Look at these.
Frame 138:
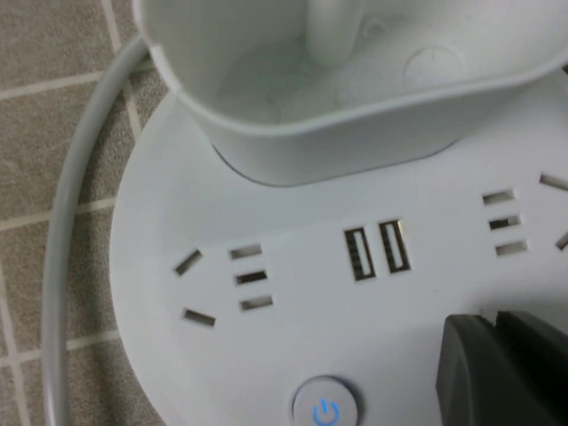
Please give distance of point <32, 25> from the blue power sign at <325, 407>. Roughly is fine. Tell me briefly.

About 6 inches apart.

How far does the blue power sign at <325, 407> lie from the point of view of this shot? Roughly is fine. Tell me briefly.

Approximately 5 inches.

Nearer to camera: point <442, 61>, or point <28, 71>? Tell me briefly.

Point <442, 61> is closest.

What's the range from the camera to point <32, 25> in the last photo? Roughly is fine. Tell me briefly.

That's 7 inches.

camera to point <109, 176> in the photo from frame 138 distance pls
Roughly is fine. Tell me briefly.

Close to 6 inches.

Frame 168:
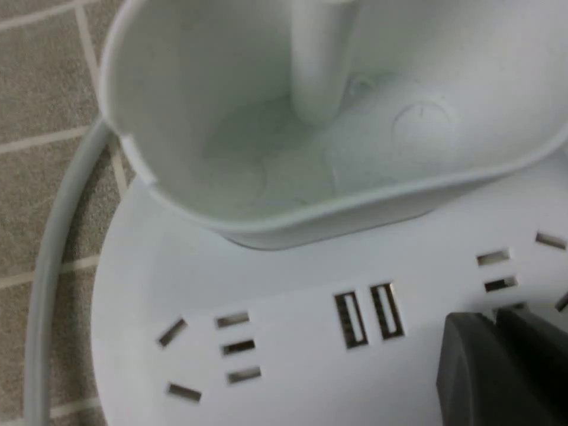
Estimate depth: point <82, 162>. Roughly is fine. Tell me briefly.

Close to 6 inches.

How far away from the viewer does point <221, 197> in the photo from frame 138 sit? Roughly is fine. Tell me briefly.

Close to 5 inches.

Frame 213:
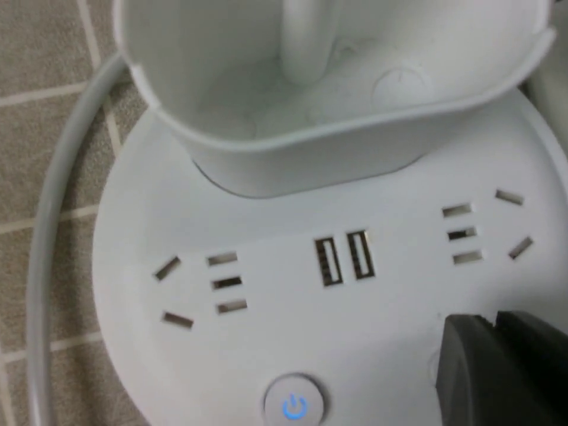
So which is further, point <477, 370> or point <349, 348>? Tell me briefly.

Point <349, 348>, by depth.

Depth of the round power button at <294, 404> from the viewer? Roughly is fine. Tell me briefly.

Looks like 5 inches.

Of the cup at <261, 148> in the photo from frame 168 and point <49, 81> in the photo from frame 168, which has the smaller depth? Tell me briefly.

Looks like the cup at <261, 148> in the photo from frame 168.

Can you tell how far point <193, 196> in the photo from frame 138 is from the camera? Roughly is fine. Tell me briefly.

5 inches, roughly.

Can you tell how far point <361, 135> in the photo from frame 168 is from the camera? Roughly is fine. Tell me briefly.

Depth: 5 inches.

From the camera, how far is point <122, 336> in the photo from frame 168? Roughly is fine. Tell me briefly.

The camera is 5 inches from point <122, 336> in the photo from frame 168.

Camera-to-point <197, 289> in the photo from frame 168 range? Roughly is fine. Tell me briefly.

I'd estimate 5 inches.

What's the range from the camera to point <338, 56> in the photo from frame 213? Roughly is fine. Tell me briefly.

The depth is 6 inches.

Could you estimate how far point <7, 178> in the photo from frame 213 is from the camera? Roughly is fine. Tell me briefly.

I'd estimate 7 inches.

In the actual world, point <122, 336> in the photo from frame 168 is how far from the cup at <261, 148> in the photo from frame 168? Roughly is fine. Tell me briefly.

About 2 inches, straight-line.

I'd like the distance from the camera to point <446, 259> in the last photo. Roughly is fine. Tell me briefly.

That's 6 inches.

